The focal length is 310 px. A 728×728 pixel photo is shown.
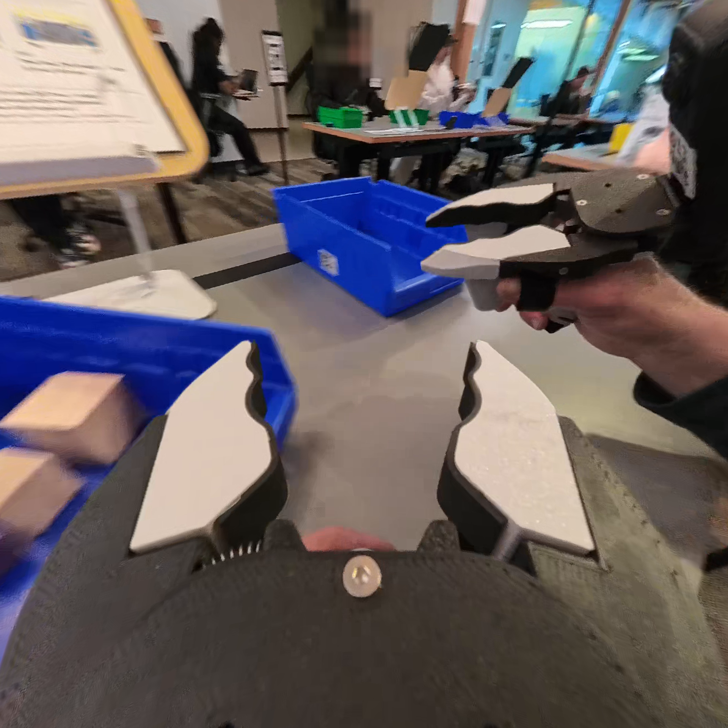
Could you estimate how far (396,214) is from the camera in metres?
0.570

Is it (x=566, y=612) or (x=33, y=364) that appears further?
(x=33, y=364)

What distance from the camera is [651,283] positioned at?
0.647 ft

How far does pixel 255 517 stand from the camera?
0.225 ft

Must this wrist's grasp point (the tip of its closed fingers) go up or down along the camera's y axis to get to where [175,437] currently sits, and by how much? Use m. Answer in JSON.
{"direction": "down", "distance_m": 0.029}

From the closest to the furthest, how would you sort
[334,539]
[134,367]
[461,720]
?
[461,720] → [334,539] → [134,367]

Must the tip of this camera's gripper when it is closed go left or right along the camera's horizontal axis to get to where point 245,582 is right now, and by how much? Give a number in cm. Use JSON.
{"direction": "left", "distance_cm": 1.9}

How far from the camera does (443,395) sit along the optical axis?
12.59 inches

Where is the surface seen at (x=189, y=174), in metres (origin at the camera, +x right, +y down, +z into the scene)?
(-0.192, -0.209, 0.337)

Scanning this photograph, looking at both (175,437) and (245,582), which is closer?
(245,582)

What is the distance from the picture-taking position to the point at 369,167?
4.040 meters

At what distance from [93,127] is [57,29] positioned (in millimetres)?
95

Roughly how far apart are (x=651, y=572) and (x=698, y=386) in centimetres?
25.6

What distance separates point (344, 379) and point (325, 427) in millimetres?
64

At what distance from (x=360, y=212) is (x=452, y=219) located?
1.386 feet

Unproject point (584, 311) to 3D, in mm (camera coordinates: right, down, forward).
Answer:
(154, -37, 212)

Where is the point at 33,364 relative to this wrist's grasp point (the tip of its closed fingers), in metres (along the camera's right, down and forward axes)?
(-0.289, 0.011, 0.125)

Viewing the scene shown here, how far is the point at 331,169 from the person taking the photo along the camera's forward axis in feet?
14.368

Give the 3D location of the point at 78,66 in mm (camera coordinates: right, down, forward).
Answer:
(-272, -284, 292)

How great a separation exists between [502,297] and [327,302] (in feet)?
0.894

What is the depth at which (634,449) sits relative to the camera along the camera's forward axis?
28.1 centimetres

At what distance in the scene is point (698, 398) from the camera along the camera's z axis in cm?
21.9

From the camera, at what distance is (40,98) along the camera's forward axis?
0.894 ft

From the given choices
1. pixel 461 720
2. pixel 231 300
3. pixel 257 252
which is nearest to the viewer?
pixel 461 720

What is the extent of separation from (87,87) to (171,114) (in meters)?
0.068

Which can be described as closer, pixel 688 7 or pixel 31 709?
pixel 31 709

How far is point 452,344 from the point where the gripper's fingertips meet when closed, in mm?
268
